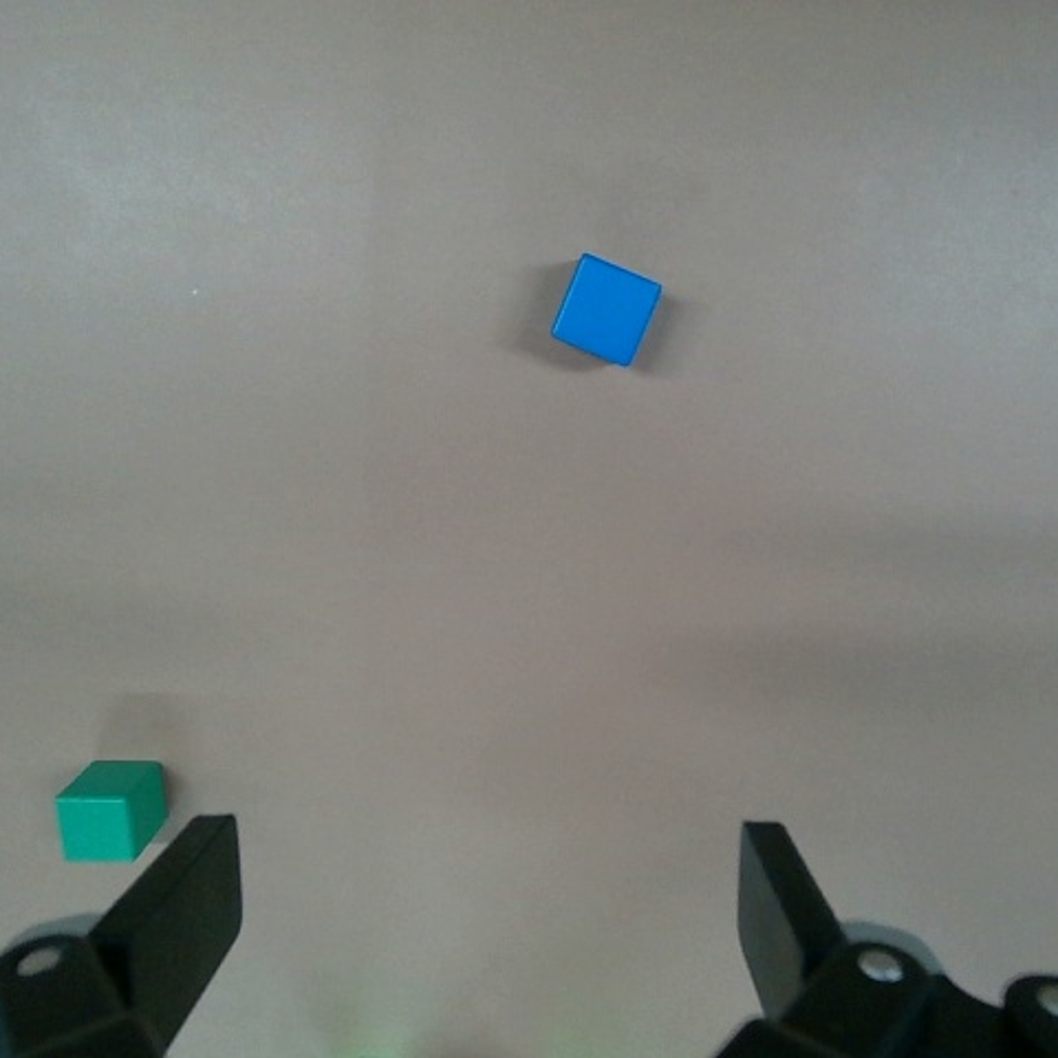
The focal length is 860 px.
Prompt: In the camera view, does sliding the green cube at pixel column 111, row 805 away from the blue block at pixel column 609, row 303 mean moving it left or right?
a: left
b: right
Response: a

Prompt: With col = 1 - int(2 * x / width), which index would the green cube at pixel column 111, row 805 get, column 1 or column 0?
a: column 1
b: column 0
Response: a

